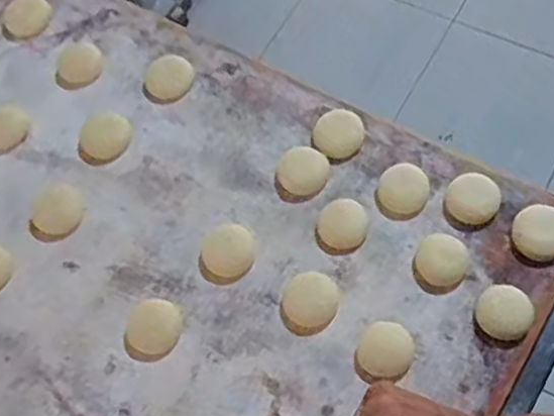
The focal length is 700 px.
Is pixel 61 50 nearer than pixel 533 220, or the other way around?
pixel 533 220

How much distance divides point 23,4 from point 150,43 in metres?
0.14

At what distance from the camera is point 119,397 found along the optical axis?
528 mm

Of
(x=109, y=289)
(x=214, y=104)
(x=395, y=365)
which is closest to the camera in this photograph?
(x=395, y=365)

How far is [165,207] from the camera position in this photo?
1.964 feet

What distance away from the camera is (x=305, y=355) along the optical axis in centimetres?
51.6

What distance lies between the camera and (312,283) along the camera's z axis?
1.761 feet

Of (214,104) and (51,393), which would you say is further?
(214,104)

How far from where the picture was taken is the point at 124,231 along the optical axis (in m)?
0.59

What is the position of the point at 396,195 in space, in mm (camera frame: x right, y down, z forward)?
(96, -10, 557)

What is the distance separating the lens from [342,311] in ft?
1.73

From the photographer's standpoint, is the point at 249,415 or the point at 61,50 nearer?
the point at 249,415

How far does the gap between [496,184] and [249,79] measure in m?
0.24

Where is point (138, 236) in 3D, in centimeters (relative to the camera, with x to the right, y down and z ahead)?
(-11.2, 2.5, 58.9)

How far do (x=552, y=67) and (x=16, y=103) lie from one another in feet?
4.58

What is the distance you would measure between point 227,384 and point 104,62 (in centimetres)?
33.7

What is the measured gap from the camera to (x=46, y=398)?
54.0 cm

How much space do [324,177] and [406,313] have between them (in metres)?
0.14

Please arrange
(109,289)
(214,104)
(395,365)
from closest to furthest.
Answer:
(395,365) < (109,289) < (214,104)

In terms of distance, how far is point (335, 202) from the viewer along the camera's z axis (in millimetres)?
564

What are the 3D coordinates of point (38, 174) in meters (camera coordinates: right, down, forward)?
(-0.205, -0.028, 0.635)

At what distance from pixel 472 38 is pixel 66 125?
4.603ft

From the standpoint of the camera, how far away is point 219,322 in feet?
1.77
